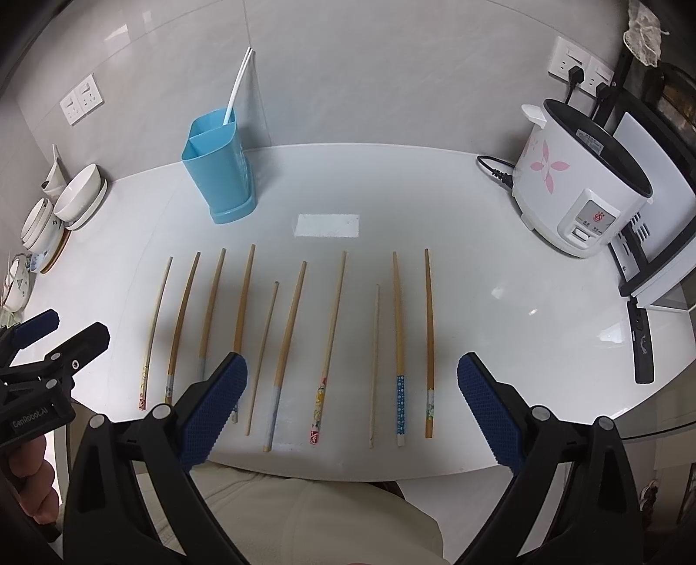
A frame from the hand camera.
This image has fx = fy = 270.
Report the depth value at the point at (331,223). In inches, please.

about 14.7in

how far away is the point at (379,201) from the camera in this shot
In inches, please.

about 15.5in

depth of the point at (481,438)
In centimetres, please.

about 23.6cm

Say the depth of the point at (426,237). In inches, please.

about 14.3in

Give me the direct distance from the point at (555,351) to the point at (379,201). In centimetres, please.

about 34.1cm

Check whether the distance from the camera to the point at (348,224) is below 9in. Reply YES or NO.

NO

